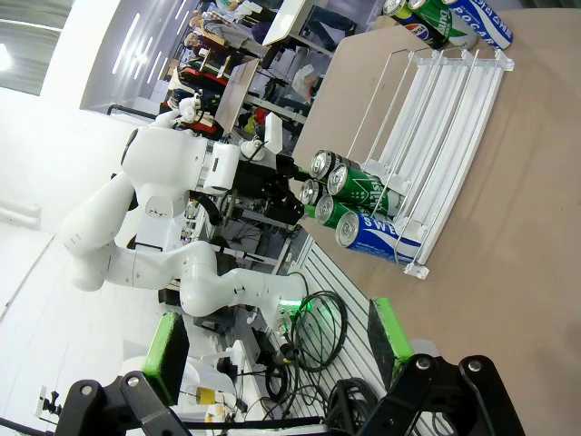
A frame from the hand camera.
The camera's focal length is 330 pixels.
Q1. Would you say the spot at pixel 65,52 is behind the spot at pixel 324,179, depth-wise, from the camera's view?
A1. yes

Q2. i need the depth for the spot at pixel 171,66
Measure in metres. Number only.
A2. 4.68

Q3. The spot at pixel 415,380: less than 0.2 meters from camera?
A3. yes

